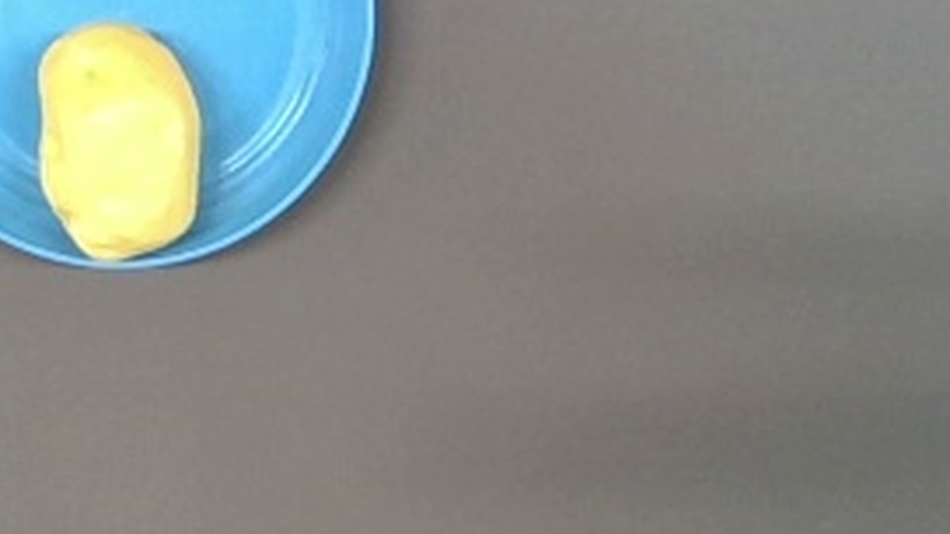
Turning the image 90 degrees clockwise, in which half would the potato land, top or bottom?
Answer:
Top
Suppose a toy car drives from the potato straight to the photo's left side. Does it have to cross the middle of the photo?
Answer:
No
